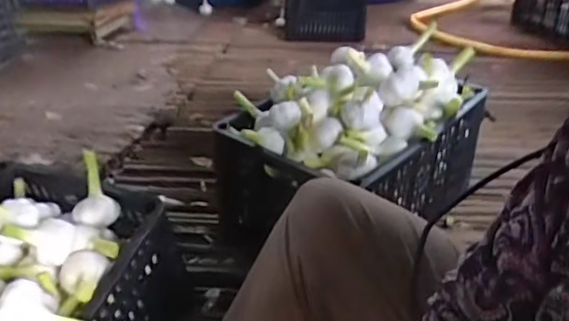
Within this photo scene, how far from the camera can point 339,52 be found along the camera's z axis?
1005 millimetres

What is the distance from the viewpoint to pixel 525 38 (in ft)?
6.297

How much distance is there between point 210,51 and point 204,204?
1.053m

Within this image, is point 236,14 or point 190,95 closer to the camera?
point 190,95

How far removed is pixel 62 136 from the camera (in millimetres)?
1386

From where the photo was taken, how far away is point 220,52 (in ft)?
6.650

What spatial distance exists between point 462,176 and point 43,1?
5.564ft

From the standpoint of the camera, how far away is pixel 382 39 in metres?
2.109

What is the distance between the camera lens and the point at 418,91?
35.58 inches

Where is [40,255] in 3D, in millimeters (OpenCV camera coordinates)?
(-299, 117, 647)

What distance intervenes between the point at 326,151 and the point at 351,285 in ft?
1.067

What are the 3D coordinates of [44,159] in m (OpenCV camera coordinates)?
(-0.554, -0.003, 1.215)

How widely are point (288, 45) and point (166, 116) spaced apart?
2.323 ft

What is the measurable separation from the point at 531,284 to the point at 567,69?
141.9 centimetres

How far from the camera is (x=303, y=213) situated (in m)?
0.562

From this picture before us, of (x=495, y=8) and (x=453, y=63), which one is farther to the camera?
(x=495, y=8)

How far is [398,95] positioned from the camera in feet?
2.901

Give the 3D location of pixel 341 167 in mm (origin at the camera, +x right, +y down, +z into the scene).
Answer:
(85, 11, 792)

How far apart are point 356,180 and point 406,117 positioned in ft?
0.566

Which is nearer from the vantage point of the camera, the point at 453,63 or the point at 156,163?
the point at 453,63

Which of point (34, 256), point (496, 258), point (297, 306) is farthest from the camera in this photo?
point (34, 256)

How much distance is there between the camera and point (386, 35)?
7.077ft

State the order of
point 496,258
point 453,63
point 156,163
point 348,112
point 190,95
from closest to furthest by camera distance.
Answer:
point 496,258, point 348,112, point 453,63, point 156,163, point 190,95
